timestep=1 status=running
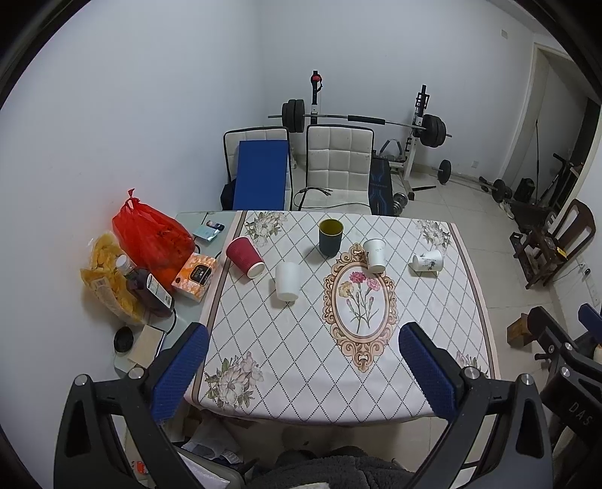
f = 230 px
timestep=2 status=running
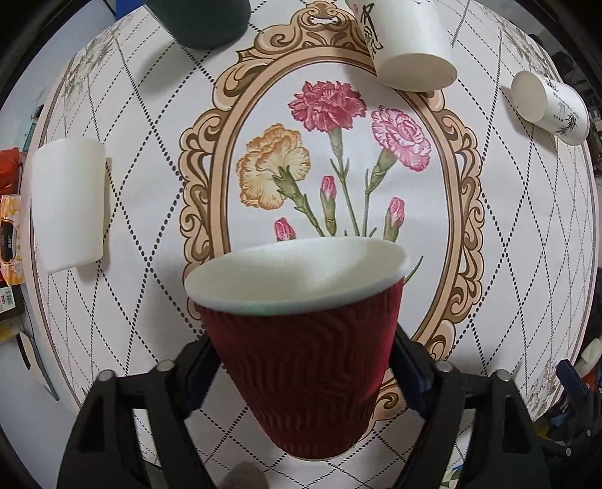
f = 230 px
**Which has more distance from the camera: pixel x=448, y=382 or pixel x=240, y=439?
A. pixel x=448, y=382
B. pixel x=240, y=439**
B

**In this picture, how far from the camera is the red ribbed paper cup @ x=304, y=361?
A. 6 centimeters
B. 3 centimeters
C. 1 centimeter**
A

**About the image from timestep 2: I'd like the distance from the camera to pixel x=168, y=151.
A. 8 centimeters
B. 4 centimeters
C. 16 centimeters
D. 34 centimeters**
C

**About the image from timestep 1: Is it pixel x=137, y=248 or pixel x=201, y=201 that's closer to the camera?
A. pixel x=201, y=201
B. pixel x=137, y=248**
B

